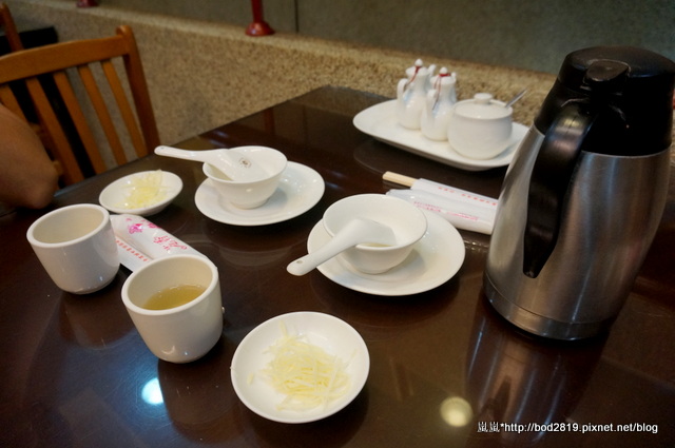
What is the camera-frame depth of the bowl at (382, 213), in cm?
46.6
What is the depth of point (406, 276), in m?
0.49
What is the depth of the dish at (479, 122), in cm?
68.0
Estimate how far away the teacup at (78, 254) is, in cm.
45.9
